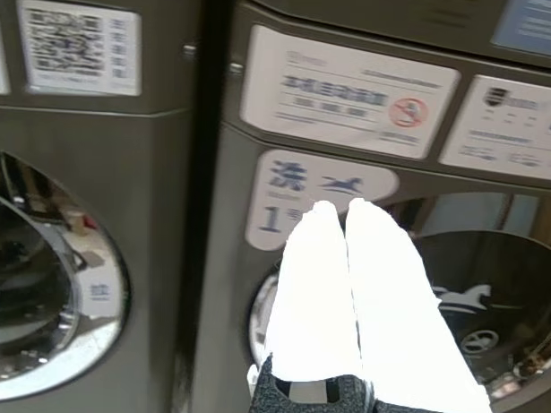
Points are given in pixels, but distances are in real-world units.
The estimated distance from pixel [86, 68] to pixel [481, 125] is 38.6 cm.
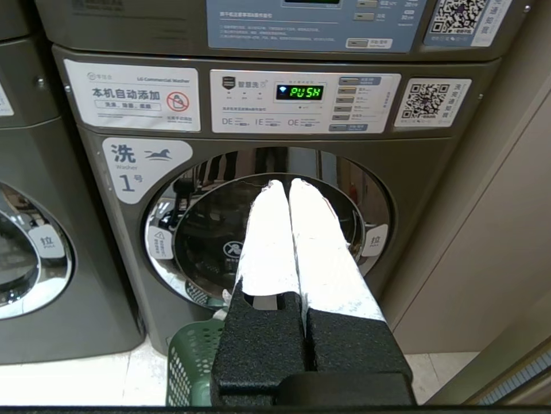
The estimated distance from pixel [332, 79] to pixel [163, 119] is 26.1 cm.
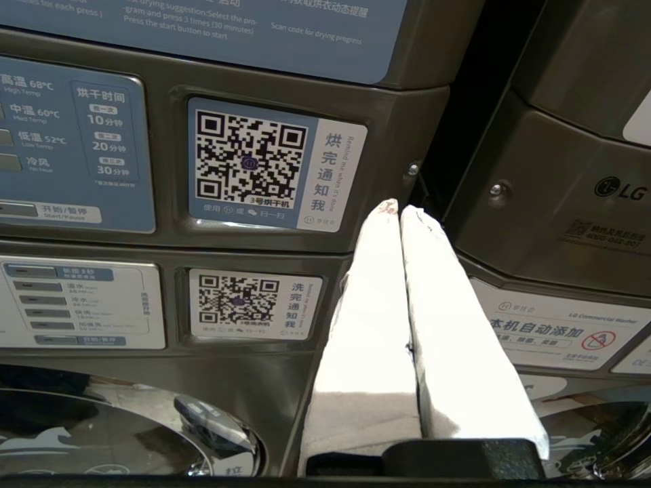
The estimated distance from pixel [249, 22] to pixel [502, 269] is 25.5 cm.
